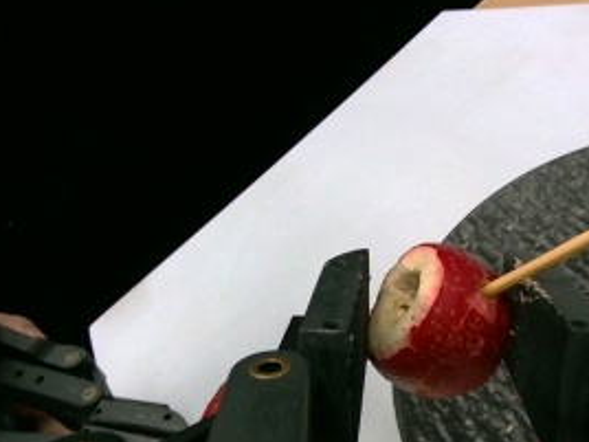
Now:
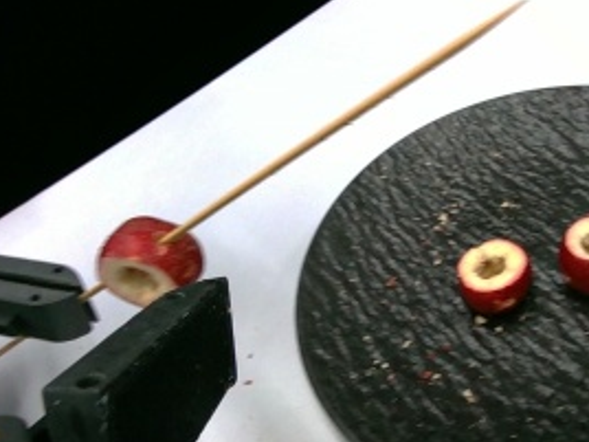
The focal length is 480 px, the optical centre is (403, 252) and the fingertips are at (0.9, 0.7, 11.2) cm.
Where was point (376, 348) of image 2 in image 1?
[479, 433]
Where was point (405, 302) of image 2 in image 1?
[502, 380]
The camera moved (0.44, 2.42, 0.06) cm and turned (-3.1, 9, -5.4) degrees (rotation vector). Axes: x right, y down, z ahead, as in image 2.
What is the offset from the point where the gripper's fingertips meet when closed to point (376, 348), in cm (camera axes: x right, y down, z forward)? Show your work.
Match in image 1: (479, 433)
Lens distortion: small
Without the rotation = (479, 433) rotated by (3.1, -9, 5.4) degrees = (387, 405)
Disparity in y = 405 − 348 = 57 px
Pixels from centre = 405 − 252 = 153 px
Depth = (focal length × move down − pixels from centre × move ahead) / disparity = (480 × 2.42 − 153 × 0.06) / 57 = (1161.6 − 9.18) / 57 = 1152.42 / 57 = 20.2 cm
Right of the camera = (x − centre x) × depth / focal length = (376 − 403) × 20.2 / 480 = -1.1 cm
Down from the camera = (y − centre y) × depth / focal length = (348 − 252) × 20.2 / 480 = 4.0 cm
Offset = (right, down, depth) − fingertips = (-1.1, 4.0, 20.2) − (0.9, 0.7, 11.2) = (-2.0, 3.3, 9.0) cm
Would closing now pinch that exact spot? no
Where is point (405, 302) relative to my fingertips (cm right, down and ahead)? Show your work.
Match in image 1: (502, 380)
Lens distortion: small
Without the rotation = (502, 380) rotated by (3.1, -9, 5.4) degrees = (414, 356)
Disparity in y = 356 − 302 = 54 px
Pixels from centre = 356 − 252 = 104 px
Depth = (focal length × move down − pixels from centre × move ahead) / disparity = (480 × 2.42 − 104 × 0.06) / 54 = (1161.6 − 6.24) / 54 = 1155.36 / 54 = 21.4 cm
Right of the camera = (x − centre x) × depth / focal length = (405 − 403) × 21.4 / 480 = 0.1 cm
Down from the camera = (y − centre y) × depth / focal length = (302 − 252) × 21.4 / 480 = 2.2 cm
Offset = (right, down, depth) − fingertips = (0.1, 2.2, 21.4) − (0.9, 0.7, 11.2) = (-0.8, 1.5, 10.2) cm
Would closing now pinch that exact spot? no
